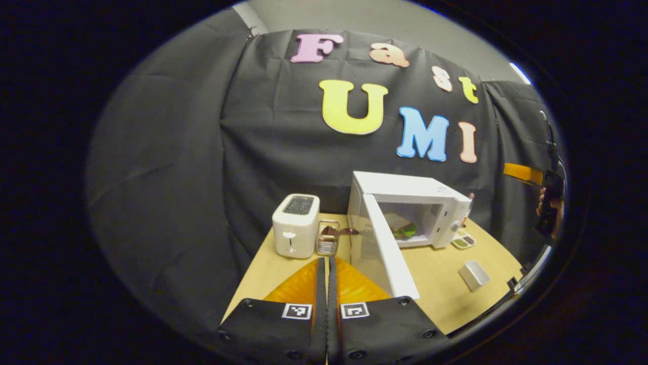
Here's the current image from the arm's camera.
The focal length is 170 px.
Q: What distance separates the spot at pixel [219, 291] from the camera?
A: 57.9 cm
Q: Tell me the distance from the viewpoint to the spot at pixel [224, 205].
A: 76.0 cm
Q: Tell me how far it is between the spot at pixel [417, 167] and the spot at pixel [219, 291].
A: 139.9 cm
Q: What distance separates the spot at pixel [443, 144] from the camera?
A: 77.7 cm
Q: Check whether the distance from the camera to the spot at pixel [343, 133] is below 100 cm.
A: Yes
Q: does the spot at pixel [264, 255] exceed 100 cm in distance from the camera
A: No
